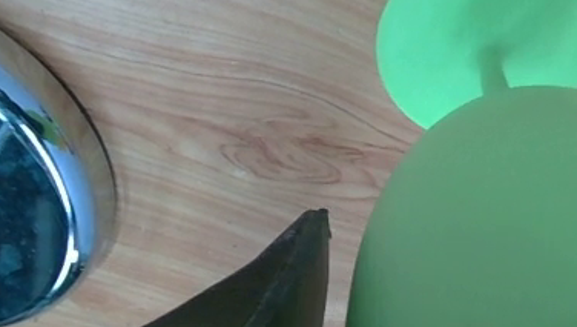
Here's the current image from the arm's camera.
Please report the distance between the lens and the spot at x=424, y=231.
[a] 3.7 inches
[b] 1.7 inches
[a] 3.7 inches

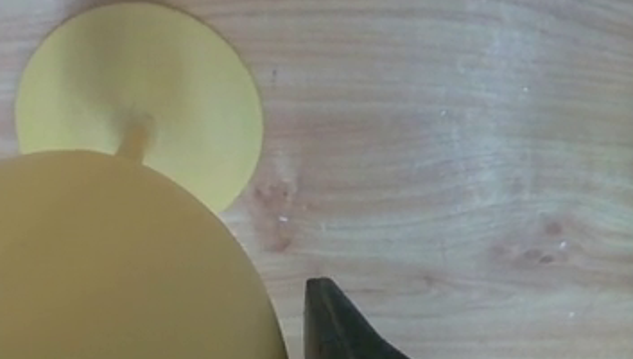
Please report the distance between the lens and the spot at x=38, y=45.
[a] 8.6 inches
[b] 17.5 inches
[a] 8.6 inches

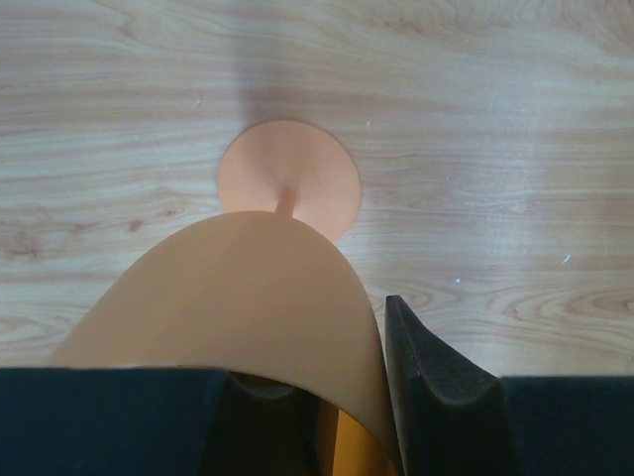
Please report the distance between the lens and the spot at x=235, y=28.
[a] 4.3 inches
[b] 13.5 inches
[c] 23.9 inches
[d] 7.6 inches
[d] 7.6 inches

